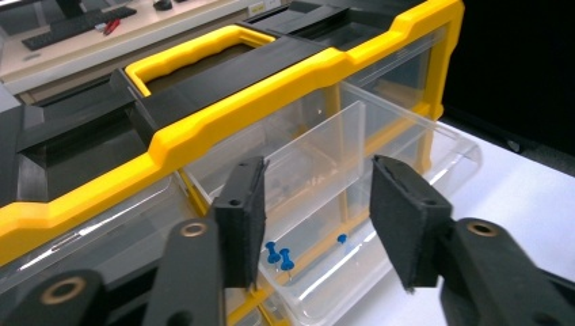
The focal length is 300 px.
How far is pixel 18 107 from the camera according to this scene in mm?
219

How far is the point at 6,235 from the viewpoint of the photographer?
4.85 inches

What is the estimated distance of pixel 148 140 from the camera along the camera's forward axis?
160mm

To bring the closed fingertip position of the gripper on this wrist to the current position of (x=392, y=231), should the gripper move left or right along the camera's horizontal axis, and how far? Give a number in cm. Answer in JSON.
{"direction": "right", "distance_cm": 2.2}

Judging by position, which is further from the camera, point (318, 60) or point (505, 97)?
point (505, 97)

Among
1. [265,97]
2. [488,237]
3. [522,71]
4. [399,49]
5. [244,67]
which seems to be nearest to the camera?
[488,237]

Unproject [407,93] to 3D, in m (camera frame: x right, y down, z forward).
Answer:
(0.113, -0.066, 0.278)

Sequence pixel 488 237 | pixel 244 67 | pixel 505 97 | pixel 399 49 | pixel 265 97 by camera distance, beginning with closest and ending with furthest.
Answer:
pixel 488 237 → pixel 265 97 → pixel 244 67 → pixel 399 49 → pixel 505 97

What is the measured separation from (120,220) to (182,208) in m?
0.039

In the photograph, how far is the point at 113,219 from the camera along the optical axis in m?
0.148

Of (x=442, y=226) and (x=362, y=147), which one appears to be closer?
(x=442, y=226)

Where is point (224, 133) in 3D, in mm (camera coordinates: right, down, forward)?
(-36, -17, 167)

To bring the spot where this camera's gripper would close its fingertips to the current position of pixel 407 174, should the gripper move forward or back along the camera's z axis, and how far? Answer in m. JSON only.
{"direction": "back", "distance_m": 0.024}

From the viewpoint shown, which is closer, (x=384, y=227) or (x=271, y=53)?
(x=384, y=227)

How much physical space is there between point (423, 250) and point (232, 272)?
0.163 ft

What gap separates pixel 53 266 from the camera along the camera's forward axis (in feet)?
0.490

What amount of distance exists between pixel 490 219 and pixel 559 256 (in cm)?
8.2

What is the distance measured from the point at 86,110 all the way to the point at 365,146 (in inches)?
7.52

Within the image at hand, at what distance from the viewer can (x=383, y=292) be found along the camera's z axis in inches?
14.80

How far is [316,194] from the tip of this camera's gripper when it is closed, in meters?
0.101

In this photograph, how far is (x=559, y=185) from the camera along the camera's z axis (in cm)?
44.3

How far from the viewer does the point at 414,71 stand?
0.267 metres

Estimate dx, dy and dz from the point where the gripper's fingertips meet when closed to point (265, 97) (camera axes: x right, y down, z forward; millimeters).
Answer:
(-23, -46, 59)

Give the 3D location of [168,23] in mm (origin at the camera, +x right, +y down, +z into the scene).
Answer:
(-455, -530, 1115)

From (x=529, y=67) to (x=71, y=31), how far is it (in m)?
1.734

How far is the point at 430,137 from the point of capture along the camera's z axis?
163mm

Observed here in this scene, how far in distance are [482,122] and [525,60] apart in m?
0.302
